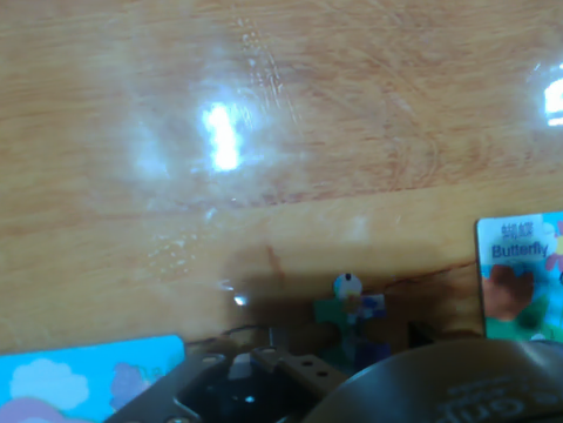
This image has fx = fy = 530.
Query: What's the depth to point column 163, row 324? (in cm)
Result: 22.7 centimetres.
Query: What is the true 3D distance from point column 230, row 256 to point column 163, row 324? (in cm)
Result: 4.1 centimetres.
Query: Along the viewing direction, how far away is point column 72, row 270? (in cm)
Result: 22.4 centimetres.
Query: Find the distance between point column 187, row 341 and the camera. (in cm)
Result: 22.8 centimetres.
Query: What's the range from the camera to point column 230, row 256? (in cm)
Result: 23.0 centimetres.
